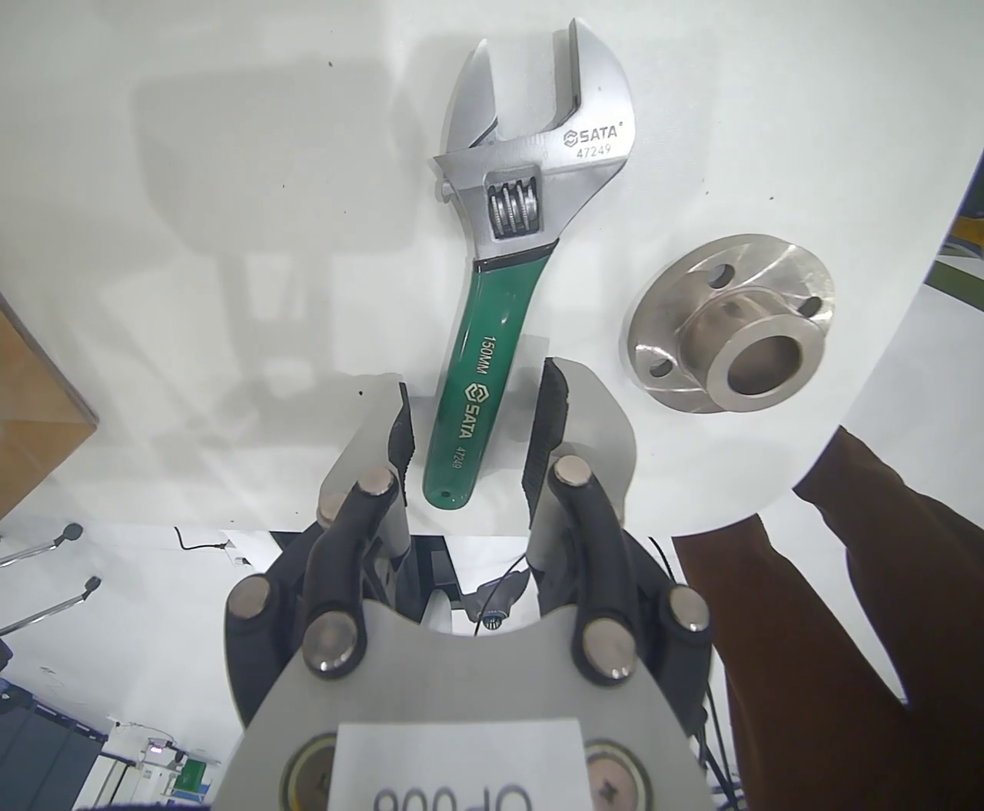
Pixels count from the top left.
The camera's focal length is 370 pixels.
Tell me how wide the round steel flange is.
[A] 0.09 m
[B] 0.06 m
B
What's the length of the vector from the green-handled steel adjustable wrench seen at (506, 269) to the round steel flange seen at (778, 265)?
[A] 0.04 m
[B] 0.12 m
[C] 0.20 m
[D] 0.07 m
D
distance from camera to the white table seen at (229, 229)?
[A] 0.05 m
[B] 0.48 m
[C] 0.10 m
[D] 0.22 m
C
